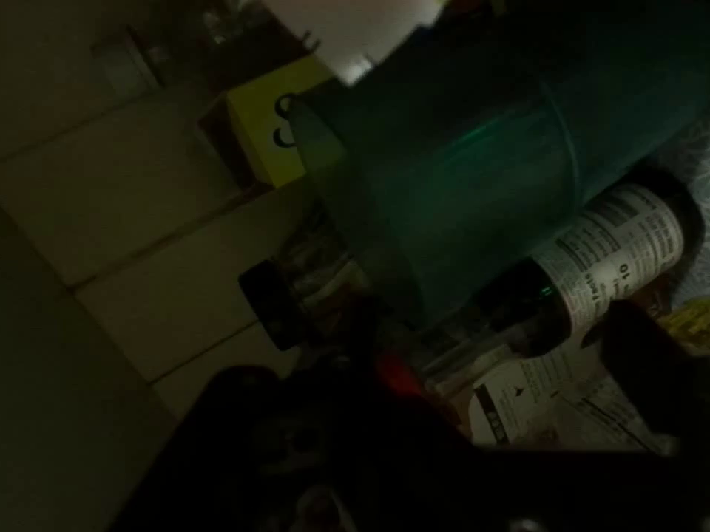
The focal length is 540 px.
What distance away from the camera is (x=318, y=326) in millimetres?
251

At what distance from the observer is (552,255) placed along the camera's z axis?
0.220 m

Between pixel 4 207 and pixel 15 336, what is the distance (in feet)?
0.263

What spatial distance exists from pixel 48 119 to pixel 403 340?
0.229m

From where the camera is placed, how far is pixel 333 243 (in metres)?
0.264

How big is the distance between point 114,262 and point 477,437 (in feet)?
0.789

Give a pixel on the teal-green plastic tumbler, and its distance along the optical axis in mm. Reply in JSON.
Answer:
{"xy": [474, 185], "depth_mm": 149}

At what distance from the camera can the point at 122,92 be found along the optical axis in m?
0.285

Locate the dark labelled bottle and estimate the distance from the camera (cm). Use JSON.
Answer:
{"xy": [615, 248], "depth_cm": 22.0}

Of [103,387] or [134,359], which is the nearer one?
[103,387]

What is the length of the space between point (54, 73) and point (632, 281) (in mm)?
309

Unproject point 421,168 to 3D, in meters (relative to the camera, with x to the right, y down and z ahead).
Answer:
(0.018, -0.026, 0.144)

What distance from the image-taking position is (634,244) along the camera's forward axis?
0.221 m

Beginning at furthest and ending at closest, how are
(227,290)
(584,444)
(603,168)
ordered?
(227,290)
(584,444)
(603,168)

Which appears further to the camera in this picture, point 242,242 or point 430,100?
point 242,242

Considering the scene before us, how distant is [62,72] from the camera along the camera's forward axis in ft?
0.990

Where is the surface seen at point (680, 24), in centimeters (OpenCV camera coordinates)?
(10.6, -7.9, 17.0)

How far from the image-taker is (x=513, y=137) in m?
0.149

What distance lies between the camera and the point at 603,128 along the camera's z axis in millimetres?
165
